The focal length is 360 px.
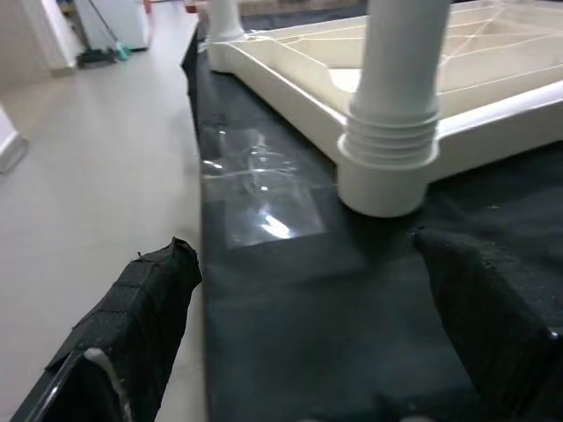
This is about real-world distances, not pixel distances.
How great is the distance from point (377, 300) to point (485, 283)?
0.324 feet

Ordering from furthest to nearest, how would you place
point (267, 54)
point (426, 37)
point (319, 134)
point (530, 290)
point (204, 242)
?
point (267, 54), point (319, 134), point (204, 242), point (426, 37), point (530, 290)

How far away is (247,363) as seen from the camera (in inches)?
5.84

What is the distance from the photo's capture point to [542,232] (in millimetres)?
197

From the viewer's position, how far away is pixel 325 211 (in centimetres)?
22.5

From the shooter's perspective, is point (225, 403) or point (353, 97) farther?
point (353, 97)

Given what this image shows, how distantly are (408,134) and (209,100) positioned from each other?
0.845 ft

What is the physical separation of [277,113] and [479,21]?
0.300 metres

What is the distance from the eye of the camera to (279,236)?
21.0cm

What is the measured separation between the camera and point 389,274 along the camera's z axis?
180 mm

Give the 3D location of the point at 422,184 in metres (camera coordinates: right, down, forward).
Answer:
(0.080, -0.015, 0.204)

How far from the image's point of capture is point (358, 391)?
134 mm

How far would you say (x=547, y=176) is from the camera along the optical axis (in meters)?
0.237

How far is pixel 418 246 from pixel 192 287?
67 millimetres

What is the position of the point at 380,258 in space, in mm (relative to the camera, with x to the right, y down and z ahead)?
(52, 26, 191)

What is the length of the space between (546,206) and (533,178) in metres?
0.029

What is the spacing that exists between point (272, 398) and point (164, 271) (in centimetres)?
8.2

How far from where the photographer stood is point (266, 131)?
0.317 meters

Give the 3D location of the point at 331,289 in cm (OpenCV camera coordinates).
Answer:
(2.3, 3.9, 17.6)

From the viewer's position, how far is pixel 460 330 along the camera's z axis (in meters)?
0.082

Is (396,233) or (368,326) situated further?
(396,233)

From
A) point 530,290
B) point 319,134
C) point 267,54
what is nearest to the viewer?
point 530,290

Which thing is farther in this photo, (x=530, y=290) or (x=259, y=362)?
(x=259, y=362)
